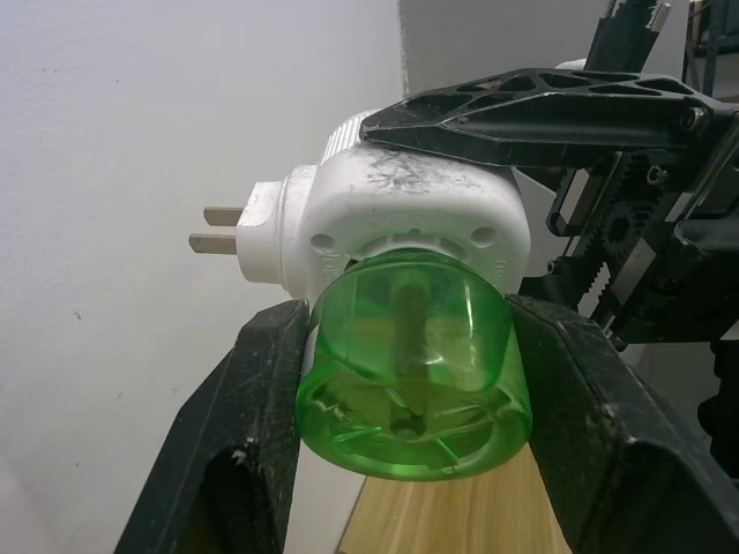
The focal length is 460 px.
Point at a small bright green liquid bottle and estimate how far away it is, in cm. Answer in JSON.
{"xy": [413, 395], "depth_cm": 7.2}
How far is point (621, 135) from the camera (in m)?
0.10
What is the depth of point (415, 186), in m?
0.09
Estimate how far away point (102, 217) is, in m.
0.19
